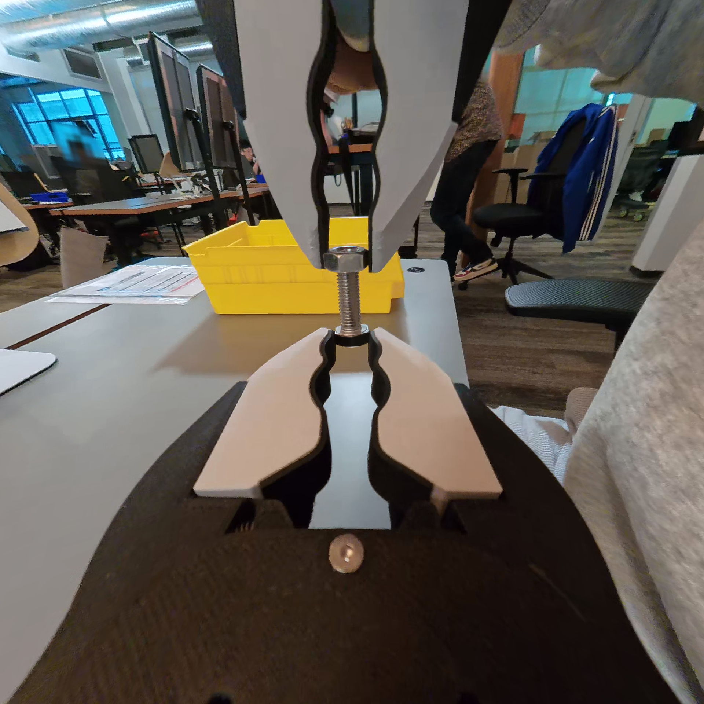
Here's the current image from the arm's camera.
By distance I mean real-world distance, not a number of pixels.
- the point at 493,279 / the point at 616,255 distance: 1.56m.
- Euclidean distance the point at 346,171 to the point at 66,284: 2.10m.
- the point at 616,255-the point at 565,382 closer to camera: The point at 565,382.
- the point at 445,363 observed depth: 0.32m.
- the point at 493,279 distance to camera: 2.60m.
- the point at 346,171 camera distance: 1.55m.
